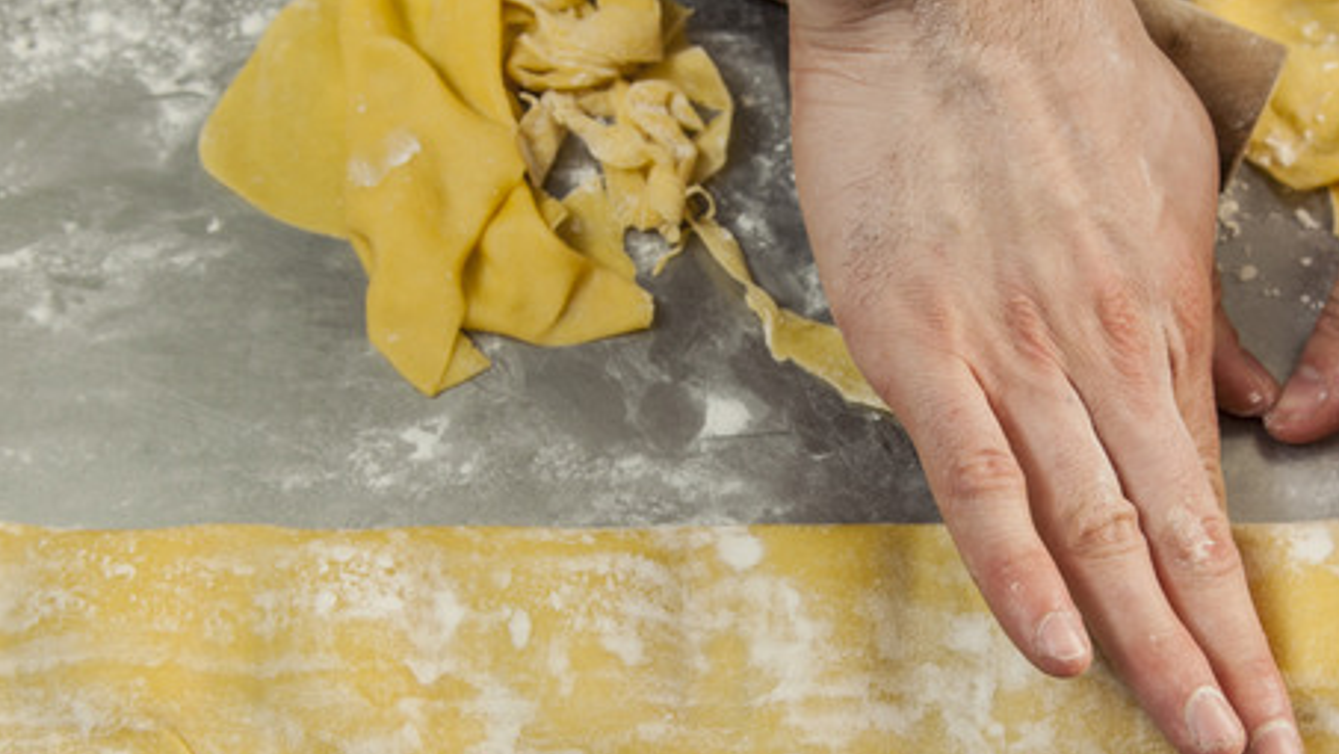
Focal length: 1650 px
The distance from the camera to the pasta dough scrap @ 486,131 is 12 inches.
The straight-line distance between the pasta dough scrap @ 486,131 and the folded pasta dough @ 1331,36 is 7 inches.
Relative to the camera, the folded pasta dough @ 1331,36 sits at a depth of 14 inches.
